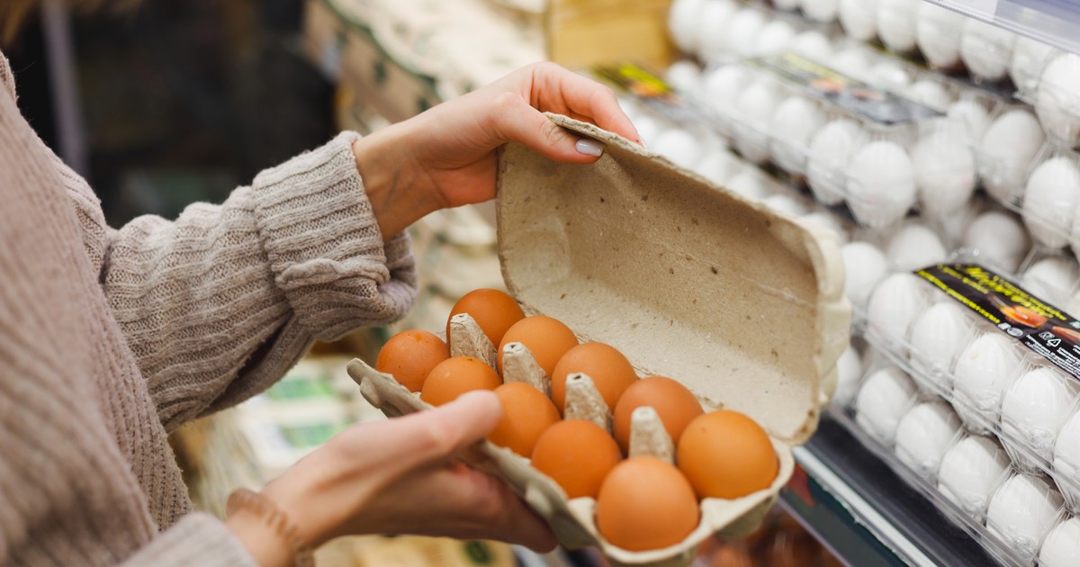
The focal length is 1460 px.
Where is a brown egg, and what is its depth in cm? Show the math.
Pixel: (725, 454)
Endpoints: (679, 441), (778, 470)
Size in pixels = √((778 - 679)² + (470 - 441)²) = 103 px
Actual size ≈ 4.8 cm
Depth = focal length · actual size / size in pixels = 1460 · 4.8 / 103 = 68.0 cm
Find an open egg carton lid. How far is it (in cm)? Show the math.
Pixel: (679, 277)
Endpoints: (500, 177), (833, 362)
Size in pixels = √((833 - 500)² + (362 - 177)²) = 381 px
Actual size ≈ 19.6 cm
Depth = focal length · actual size / size in pixels = 1460 · 19.6 / 381 = 75.1 cm
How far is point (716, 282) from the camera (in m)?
0.738
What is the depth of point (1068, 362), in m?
0.739
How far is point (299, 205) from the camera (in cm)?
79.6
